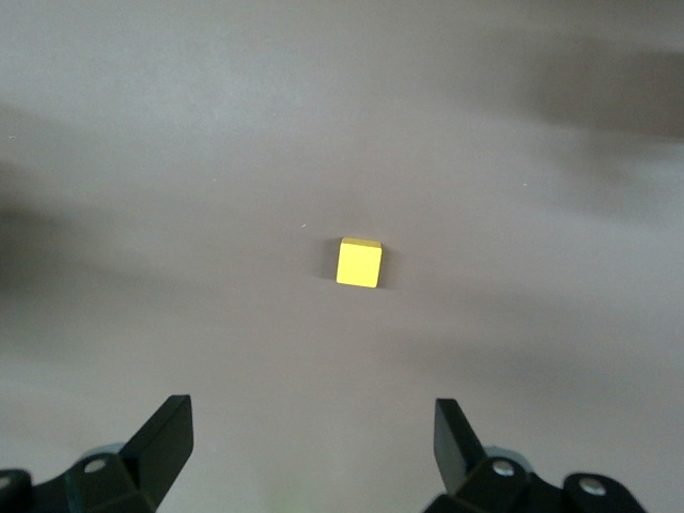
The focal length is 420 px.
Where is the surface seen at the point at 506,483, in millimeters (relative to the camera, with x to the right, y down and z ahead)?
(39, 54, 98)

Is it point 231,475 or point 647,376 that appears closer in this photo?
point 647,376

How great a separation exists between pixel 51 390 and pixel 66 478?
0.662 metres

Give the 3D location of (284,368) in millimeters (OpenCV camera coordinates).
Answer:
(-85, 156, 588)

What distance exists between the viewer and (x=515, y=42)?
479 millimetres

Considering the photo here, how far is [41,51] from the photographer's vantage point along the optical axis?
519mm

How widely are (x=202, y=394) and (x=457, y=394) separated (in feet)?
1.211

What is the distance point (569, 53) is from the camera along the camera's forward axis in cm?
47.7

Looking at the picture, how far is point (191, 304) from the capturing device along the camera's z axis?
22.73 inches

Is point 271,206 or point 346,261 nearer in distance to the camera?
point 346,261

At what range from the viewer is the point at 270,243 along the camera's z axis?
0.551 metres

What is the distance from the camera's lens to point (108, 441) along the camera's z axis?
2.085 ft

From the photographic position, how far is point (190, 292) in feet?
1.882

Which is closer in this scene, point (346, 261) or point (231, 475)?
point (346, 261)

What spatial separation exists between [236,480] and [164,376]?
19.8 centimetres

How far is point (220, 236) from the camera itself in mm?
554

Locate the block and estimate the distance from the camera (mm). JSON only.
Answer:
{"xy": [359, 264], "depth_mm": 500}

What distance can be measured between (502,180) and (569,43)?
16.9cm
